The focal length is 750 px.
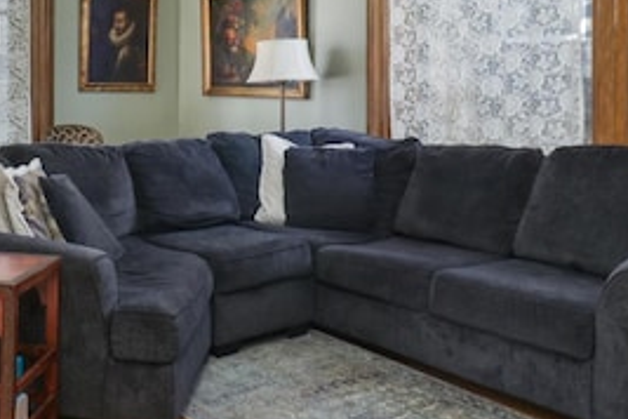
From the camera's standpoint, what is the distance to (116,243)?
10.3 feet

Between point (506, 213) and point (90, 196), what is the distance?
187 centimetres

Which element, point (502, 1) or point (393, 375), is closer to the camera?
point (393, 375)

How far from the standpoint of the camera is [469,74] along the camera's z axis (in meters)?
4.18

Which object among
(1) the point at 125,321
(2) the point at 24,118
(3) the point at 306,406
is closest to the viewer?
(1) the point at 125,321

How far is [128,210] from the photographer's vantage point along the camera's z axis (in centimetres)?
351

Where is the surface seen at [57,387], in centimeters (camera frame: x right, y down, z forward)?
(-84, 58, 244)

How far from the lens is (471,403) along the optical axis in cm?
308

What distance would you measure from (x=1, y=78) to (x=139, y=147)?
2.05 m

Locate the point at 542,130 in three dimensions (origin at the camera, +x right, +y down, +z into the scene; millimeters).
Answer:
(1075, -404, 3958)

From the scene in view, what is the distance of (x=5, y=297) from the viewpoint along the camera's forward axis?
6.56 ft

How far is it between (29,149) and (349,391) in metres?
1.67

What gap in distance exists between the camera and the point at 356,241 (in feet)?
12.5

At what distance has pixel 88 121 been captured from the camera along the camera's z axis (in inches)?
224

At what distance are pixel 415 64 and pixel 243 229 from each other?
1.45m

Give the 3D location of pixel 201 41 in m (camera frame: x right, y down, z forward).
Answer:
(-0.90, -1.34, 5.84)

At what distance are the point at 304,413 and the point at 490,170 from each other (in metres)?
1.52

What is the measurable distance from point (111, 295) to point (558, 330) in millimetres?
1533

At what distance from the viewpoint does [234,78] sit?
5611 mm

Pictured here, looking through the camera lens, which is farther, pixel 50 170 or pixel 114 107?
pixel 114 107

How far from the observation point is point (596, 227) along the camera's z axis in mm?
3304

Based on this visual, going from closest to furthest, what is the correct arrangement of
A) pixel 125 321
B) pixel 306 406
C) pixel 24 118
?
pixel 125 321, pixel 306 406, pixel 24 118

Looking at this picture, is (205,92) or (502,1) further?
(205,92)
